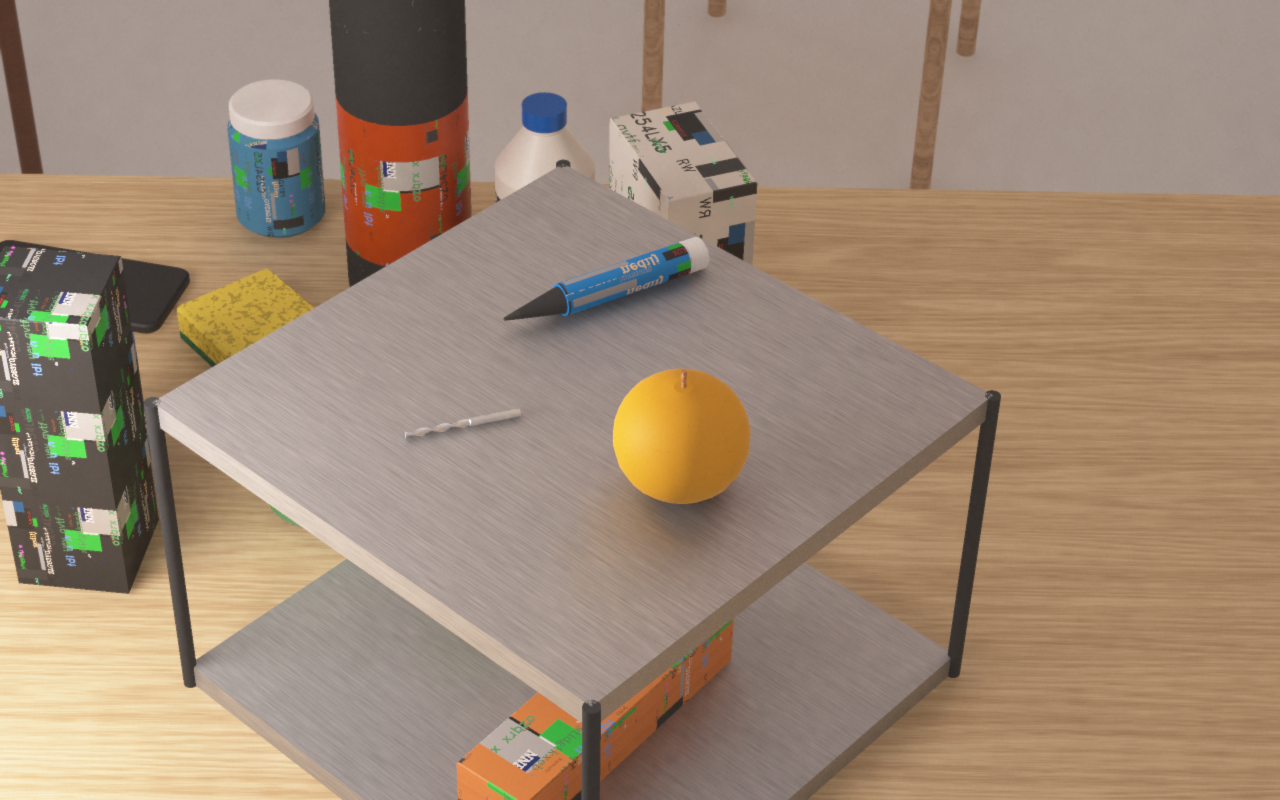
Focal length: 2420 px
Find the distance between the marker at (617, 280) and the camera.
1.33 m
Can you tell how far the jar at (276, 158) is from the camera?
1.69 m
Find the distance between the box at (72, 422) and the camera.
1.37 m
